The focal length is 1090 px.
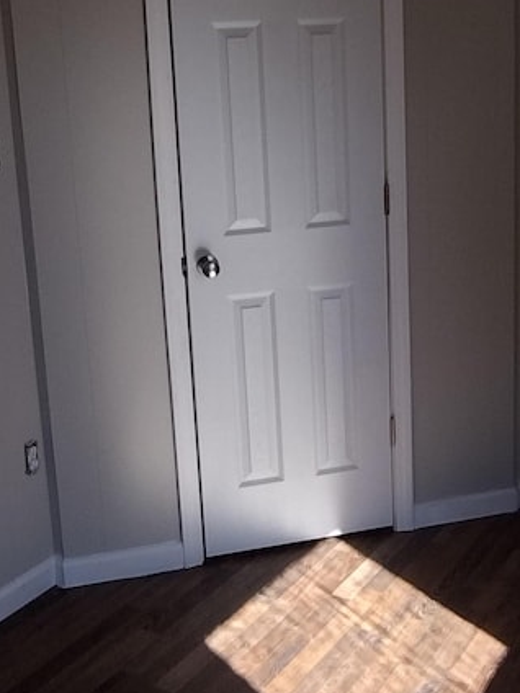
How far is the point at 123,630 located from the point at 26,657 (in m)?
0.26

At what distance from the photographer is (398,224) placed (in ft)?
10.4

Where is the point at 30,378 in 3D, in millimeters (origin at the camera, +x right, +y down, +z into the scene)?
(-632, 85, 3045)

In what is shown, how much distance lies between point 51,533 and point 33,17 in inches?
57.0

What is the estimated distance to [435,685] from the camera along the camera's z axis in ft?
8.71

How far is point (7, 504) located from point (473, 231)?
156 cm

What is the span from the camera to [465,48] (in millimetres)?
3104

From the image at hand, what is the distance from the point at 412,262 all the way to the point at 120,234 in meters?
0.87

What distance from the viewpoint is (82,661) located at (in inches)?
113

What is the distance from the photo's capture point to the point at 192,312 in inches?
122

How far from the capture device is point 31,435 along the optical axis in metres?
3.07

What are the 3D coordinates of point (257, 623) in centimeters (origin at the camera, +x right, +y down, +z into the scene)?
(0, 74, 298)

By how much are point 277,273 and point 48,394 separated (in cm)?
73

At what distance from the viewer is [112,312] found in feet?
9.98

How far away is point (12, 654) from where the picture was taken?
2.91m

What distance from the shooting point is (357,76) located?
3039mm

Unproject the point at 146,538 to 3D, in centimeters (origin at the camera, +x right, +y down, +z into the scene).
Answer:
(-33, 56, 325)

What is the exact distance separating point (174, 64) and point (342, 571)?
60.1 inches
